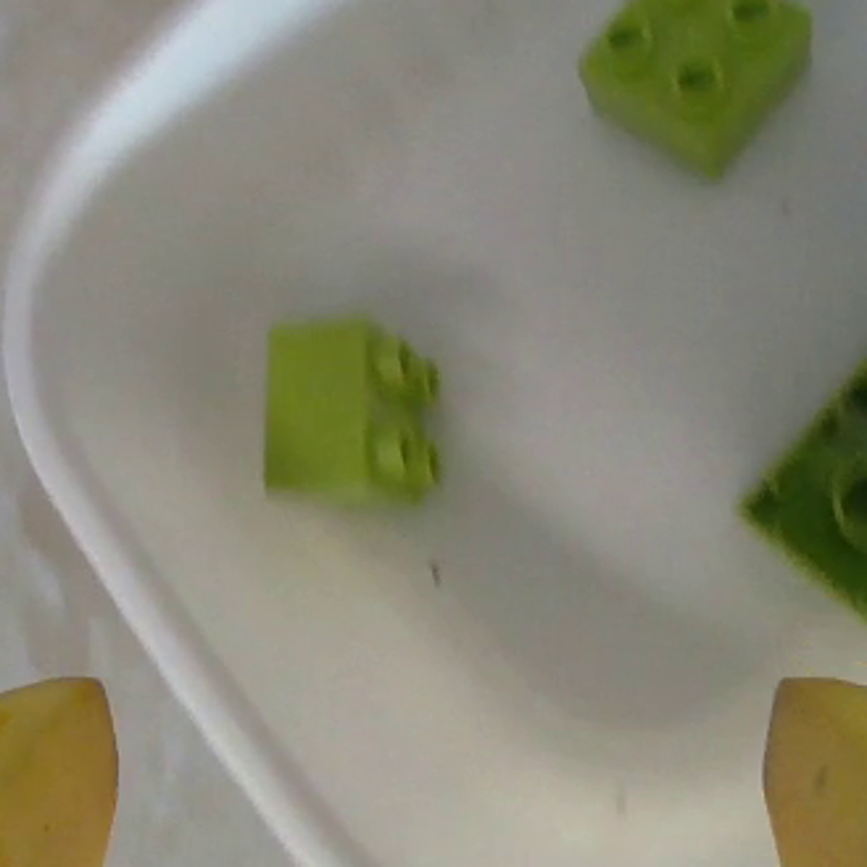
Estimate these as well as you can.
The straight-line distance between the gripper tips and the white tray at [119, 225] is 12.1cm.
